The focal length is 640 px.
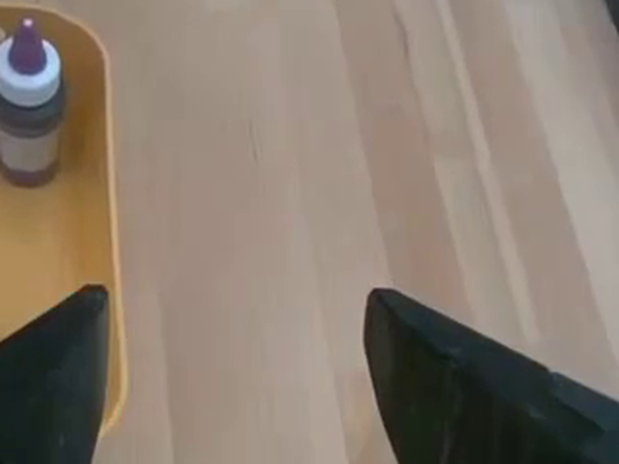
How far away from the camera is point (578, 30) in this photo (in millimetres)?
536

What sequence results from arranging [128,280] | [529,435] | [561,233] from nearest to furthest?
[529,435], [128,280], [561,233]

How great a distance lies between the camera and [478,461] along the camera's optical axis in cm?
7.8

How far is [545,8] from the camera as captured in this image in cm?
53.1

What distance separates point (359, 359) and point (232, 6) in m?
0.24

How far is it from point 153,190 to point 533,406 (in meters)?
0.31

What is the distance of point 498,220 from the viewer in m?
0.44

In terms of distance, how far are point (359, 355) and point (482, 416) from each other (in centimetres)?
29.8

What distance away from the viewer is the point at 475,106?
0.47 metres

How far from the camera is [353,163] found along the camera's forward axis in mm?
414

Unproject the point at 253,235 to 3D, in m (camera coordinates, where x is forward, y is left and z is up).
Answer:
(0.371, 0.034, -0.002)

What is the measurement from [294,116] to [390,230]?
0.305ft

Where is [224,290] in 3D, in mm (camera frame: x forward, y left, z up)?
(353, 48, -33)

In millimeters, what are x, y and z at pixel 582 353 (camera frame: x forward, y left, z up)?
(430, -163, -74)

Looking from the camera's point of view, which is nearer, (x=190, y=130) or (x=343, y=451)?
(x=343, y=451)

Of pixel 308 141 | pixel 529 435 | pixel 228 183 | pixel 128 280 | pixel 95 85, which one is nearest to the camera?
pixel 529 435

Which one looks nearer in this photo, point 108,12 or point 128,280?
point 128,280

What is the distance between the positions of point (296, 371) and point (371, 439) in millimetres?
54

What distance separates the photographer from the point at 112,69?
0.37 meters

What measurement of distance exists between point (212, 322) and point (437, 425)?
0.878 ft

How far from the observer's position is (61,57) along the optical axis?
289mm

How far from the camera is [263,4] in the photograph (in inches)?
17.01

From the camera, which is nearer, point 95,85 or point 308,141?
point 95,85
